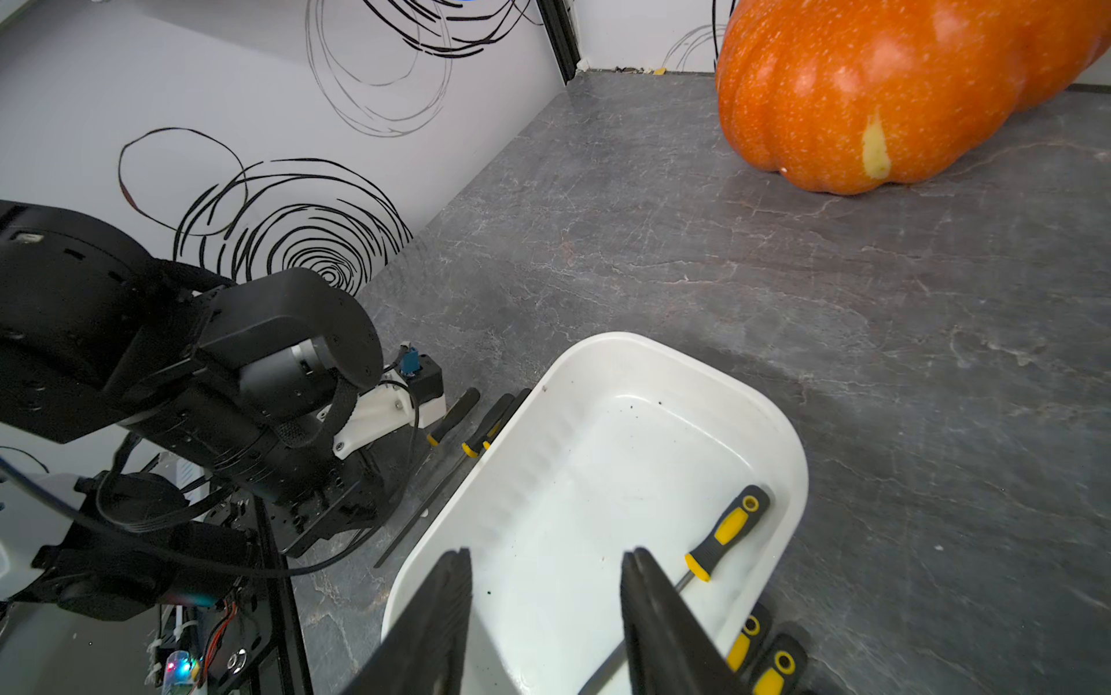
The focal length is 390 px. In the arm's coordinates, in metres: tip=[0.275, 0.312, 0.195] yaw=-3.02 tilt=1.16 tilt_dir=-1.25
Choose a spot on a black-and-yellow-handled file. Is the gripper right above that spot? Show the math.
Black-and-yellow-handled file: at (750, 505)
Spot straight below the gripper: (677, 626)
Error right in the picture ≈ 0.055 m
Error up in the picture ≈ 0.055 m
Picture right, in the arm's axes = (cos(yaw), sin(yaw)) = (cos(-3.02), sin(-3.02)) = (-0.993, -0.121)
Picture up, in the arm's axes = (-sin(yaw), cos(yaw)) = (0.121, -0.993)
Move = error right × picture right + error up × picture up = 0.055 × (-0.993, -0.121) + 0.055 × (0.121, -0.993) = (-0.048, -0.061) m
Goal = tip + move = (0.275, 0.312) + (-0.048, -0.061) = (0.227, 0.251) m
Length of the move = √((-0.048)² + (-0.061)²) = 0.078 m
Lined up (within 0.02 m)? 0.078 ≥ 0.02, so no
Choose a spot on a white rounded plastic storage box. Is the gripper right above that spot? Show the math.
White rounded plastic storage box: at (638, 438)
Spot straight below the gripper: (677, 626)
Error right in the picture ≈ -0.007 m
Error up in the picture ≈ 0.110 m
Picture right, in the arm's axes = (cos(yaw), sin(yaw)) = (cos(-3.02), sin(-3.02)) = (-0.993, -0.121)
Picture up, in the arm's axes = (-sin(yaw), cos(yaw)) = (0.121, -0.993)
Move = error right × picture right + error up × picture up = -0.007 × (-0.993, -0.121) + 0.110 × (0.121, -0.993) = (0.020, -0.108) m
Goal = tip + move = (0.275, 0.312) + (0.020, -0.108) = (0.295, 0.204) m
Length of the move = √(0.020² + (-0.108)²) = 0.110 m
Lined up (within 0.02 m)? 0.110 ≥ 0.02, so no
